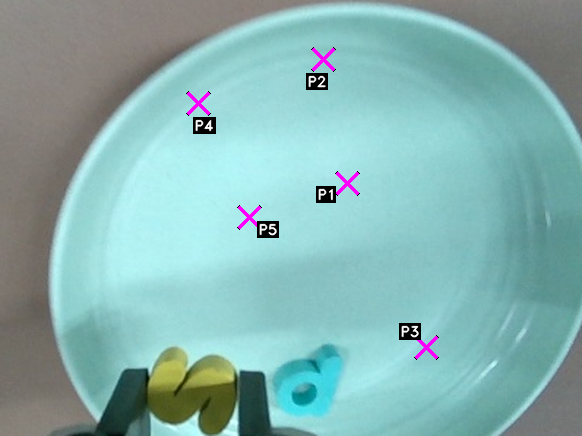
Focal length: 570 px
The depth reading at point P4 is 0.188 meters.
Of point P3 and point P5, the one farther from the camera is point P3.
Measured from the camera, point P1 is 0.216 meters away.
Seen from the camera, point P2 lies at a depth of 0.192 meters.
